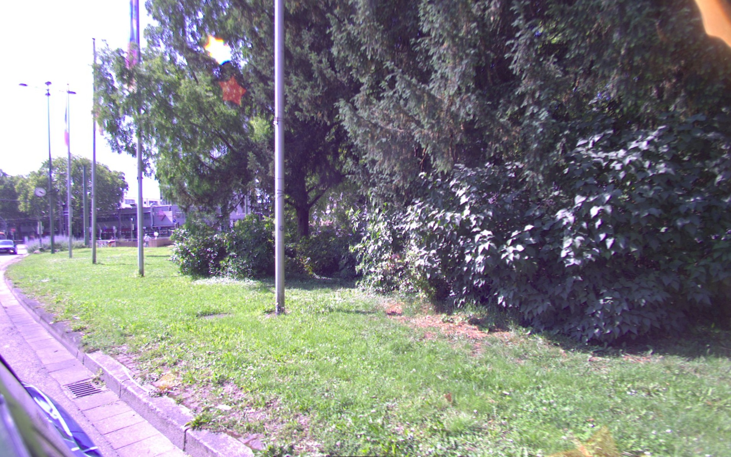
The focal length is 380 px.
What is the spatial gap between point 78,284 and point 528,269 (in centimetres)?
1182

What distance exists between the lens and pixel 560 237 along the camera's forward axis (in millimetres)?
3998

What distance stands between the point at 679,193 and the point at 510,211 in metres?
1.47

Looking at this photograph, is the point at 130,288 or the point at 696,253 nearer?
the point at 696,253

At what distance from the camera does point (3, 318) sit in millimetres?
7376

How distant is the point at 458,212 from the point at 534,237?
120 centimetres

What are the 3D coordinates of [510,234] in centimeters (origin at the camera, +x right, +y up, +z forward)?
(171, -8, 432)

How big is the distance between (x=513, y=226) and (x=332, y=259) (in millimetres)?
6892

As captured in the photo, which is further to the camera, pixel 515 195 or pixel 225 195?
pixel 225 195

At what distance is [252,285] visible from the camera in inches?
375

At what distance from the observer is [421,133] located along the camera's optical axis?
13.5 feet

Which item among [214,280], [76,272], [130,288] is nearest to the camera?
[130,288]

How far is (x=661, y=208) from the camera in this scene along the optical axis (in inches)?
133

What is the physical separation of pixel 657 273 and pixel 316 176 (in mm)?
8943

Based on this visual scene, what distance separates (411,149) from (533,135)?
1412 millimetres

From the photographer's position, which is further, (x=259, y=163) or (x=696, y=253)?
(x=259, y=163)

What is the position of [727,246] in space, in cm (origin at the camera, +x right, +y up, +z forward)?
(373, -19, 385)

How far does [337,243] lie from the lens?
12.8 m

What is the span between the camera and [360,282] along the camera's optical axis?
382 inches

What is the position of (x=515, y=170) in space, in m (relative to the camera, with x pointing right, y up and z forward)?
(1.85, 0.65, 4.52)

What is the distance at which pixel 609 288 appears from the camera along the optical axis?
12.4 ft

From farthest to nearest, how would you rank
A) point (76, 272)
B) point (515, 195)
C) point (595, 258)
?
point (76, 272) → point (515, 195) → point (595, 258)

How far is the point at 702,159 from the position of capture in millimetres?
3822
